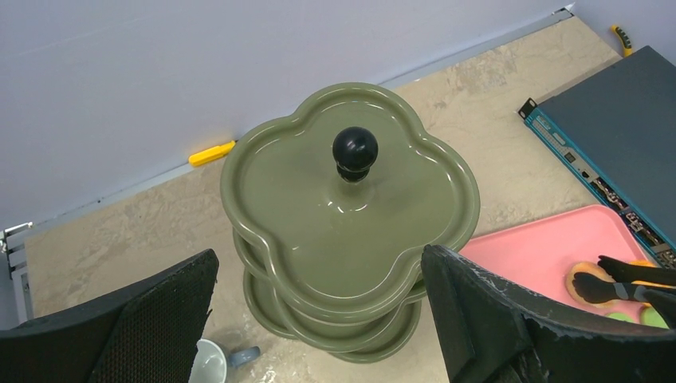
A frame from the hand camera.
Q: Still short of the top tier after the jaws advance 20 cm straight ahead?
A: no
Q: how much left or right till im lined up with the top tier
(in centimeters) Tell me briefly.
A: Probably 1.2 cm to the right.
